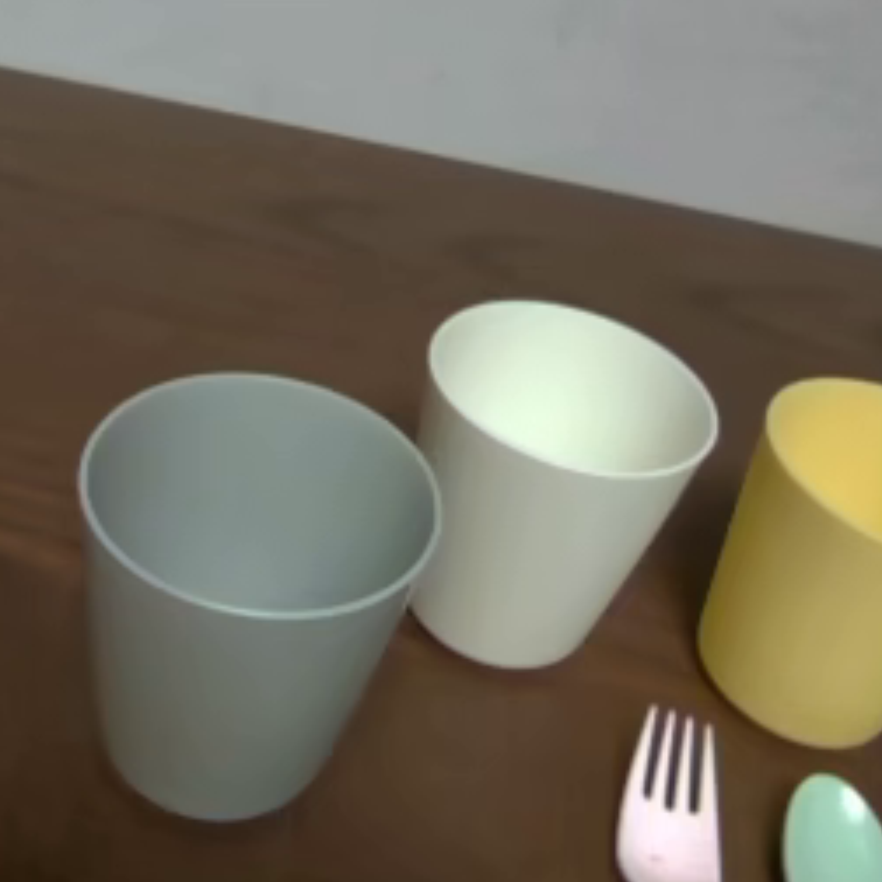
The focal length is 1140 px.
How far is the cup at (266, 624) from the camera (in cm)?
26.5
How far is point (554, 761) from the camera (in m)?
0.298
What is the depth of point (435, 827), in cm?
27.5
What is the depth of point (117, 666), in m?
0.242
